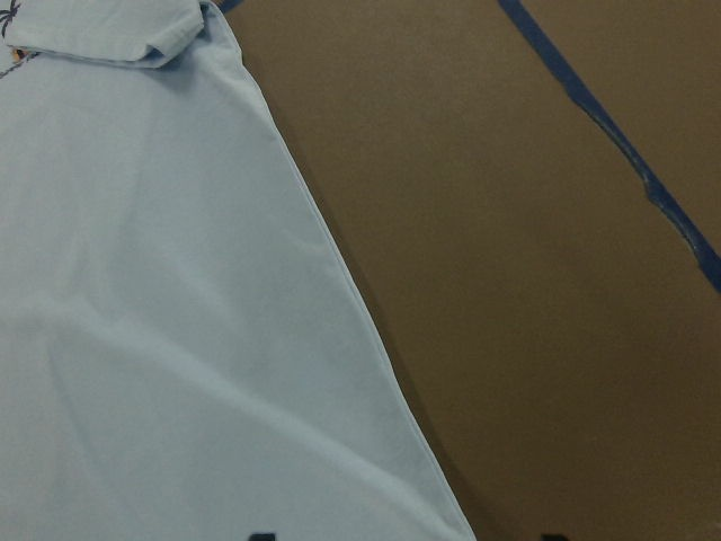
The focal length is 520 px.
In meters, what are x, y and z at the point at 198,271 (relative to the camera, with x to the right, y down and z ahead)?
(-0.098, 0.001, 0.313)

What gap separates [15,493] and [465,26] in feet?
1.277

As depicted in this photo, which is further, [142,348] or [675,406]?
[142,348]

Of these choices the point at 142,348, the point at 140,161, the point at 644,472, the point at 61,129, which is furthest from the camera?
the point at 61,129

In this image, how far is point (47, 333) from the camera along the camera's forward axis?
0.334 meters

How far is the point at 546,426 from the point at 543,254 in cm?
8.4

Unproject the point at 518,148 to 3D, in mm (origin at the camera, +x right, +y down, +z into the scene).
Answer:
(84, -64, 279)

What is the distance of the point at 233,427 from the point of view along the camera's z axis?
11.28 inches

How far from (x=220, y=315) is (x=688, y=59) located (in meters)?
0.285

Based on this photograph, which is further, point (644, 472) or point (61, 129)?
point (61, 129)

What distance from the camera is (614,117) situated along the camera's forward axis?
0.268m

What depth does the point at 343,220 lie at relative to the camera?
298 mm

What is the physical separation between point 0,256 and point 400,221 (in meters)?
0.280

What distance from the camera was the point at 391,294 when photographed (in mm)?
281

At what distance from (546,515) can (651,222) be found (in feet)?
0.485

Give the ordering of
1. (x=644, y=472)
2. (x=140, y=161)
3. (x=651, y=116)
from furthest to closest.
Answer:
(x=140, y=161) > (x=651, y=116) > (x=644, y=472)

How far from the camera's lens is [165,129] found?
34.4 centimetres

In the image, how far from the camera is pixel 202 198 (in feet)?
1.064

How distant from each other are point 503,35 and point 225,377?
24.9 cm

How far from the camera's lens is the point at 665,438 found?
9.19 inches

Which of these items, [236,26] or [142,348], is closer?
[142,348]

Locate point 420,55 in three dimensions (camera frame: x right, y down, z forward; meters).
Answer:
(0.034, -0.125, 0.306)

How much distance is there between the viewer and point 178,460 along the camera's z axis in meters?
0.292
